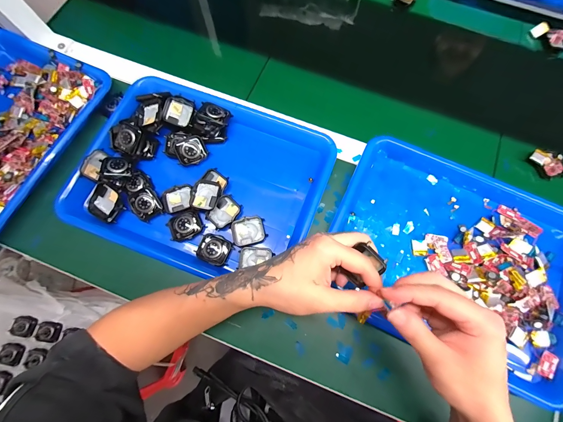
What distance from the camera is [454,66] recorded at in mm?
877

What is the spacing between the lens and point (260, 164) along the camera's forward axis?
399mm

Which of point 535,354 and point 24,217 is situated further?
point 24,217

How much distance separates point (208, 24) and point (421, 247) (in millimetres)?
862

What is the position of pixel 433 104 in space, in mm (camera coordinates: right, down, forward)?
(588, -411, 987)

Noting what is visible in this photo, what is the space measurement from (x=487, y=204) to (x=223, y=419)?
0.497 m

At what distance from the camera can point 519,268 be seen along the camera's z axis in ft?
1.058

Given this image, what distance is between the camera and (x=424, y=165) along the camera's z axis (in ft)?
1.261

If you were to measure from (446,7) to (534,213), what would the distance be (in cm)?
46.7

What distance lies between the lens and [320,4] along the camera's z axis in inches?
24.99

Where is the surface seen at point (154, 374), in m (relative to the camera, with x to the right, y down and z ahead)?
(-0.399, 0.520, 0.830)

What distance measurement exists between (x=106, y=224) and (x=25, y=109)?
231mm

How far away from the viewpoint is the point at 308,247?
23.9cm

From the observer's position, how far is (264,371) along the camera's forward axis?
1.408ft

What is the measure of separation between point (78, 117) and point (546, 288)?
2.296 feet

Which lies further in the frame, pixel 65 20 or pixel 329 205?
pixel 65 20

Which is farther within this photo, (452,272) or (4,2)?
(4,2)

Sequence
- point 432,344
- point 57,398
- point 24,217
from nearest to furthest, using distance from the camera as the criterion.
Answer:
point 432,344, point 57,398, point 24,217

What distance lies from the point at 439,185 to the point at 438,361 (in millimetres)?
261

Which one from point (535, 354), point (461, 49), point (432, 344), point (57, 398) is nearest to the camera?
point (432, 344)

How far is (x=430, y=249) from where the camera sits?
34.8cm

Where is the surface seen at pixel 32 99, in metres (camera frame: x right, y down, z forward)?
(-0.380, -0.170, 0.413)

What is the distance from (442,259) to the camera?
1.124 ft
